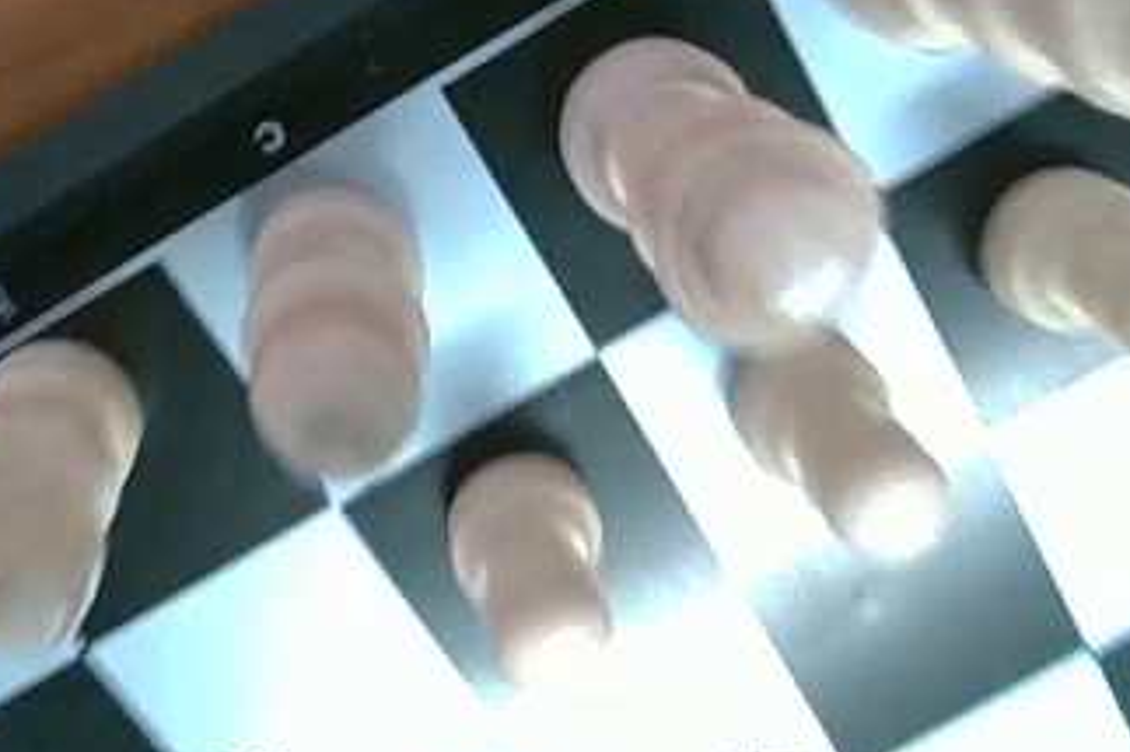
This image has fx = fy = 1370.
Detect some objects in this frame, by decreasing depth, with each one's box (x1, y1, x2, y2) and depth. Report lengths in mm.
- white chess piece: [448, 455, 612, 686]; 134 mm
- white chess piece: [731, 336, 952, 563]; 130 mm
- white chess piece: [245, 185, 430, 479]; 100 mm
- white chess piece: [560, 38, 885, 350]; 88 mm

